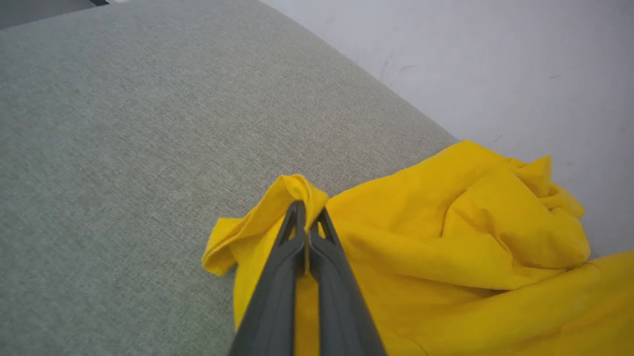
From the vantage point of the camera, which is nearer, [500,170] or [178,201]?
[178,201]

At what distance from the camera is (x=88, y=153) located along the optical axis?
15.3 centimetres

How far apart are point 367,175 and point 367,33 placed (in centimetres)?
38.1

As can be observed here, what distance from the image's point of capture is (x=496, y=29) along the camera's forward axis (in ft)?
1.240

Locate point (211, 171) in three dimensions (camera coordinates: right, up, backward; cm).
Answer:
(-7.2, 0.1, -17.1)

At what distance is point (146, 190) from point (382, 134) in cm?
21.9

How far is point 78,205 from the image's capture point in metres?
0.137

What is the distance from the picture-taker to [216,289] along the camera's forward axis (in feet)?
0.447

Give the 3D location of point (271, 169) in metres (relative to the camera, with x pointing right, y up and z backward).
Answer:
(-0.033, 0.002, -0.187)

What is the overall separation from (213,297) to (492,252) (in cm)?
20.2

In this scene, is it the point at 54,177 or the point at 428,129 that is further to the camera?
the point at 428,129

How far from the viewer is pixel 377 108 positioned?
0.992 feet

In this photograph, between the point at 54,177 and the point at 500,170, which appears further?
the point at 500,170

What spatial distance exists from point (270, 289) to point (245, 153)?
0.139 m

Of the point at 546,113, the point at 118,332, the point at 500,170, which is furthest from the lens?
the point at 546,113

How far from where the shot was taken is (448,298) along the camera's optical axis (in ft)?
0.576

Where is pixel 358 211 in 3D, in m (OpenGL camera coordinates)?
(0.032, -0.029, -0.183)

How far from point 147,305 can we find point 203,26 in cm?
28.2

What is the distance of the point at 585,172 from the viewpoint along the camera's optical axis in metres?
0.430

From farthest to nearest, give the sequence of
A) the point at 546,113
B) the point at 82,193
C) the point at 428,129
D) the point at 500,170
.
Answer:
the point at 546,113 → the point at 428,129 → the point at 500,170 → the point at 82,193

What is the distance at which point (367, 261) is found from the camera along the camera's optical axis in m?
0.168

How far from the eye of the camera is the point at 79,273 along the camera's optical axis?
12.2cm

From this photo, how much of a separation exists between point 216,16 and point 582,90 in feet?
1.827
